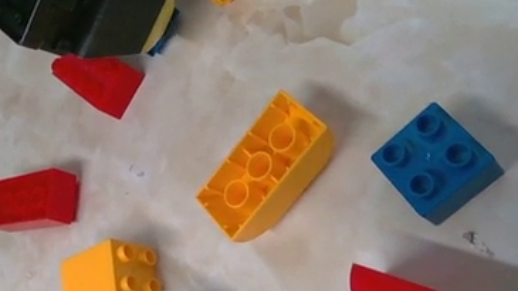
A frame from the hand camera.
Input: Trimming the picture from its left side, which would disappear sooner: the orange lego at pixel (x=287, y=149) or the blue square brick at pixel (x=434, y=163)?
A. the blue square brick
B. the orange lego
Output: B
Input: Suppose the orange lego at pixel (x=287, y=149) and the blue square brick at pixel (x=434, y=163) swapped spots. In the image, which side of the orange lego at pixel (x=287, y=149) would the blue square brick at pixel (x=434, y=163) then be on: right or left?
A. left
B. right
Output: A
